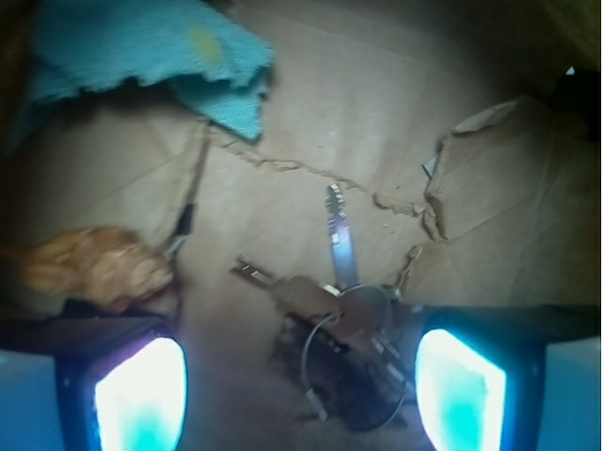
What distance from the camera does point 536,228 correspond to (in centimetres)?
13.7

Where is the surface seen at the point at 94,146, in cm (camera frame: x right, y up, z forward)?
(-8.3, 3.6, 12.9)

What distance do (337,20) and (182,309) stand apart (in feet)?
0.481

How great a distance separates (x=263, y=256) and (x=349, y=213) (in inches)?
1.70

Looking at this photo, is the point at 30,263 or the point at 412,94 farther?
the point at 412,94

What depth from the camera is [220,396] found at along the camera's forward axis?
138 millimetres

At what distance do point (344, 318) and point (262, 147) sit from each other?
0.272ft

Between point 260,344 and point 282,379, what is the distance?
0.74 inches

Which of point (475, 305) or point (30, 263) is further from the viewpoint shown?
point (475, 305)

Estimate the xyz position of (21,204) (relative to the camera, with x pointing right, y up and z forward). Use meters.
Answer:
(-0.116, 0.011, 0.127)

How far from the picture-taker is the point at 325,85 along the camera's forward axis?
5.37 inches

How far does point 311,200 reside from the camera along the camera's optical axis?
13.9 cm

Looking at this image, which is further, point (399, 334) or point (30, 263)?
point (399, 334)

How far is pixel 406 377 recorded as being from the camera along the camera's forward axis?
133 millimetres

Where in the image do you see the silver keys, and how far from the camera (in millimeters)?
[342, 316], 135 millimeters

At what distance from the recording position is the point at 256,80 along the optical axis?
0.411 feet

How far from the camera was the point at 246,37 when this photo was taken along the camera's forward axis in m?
0.116

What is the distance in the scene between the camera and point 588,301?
12.3 cm
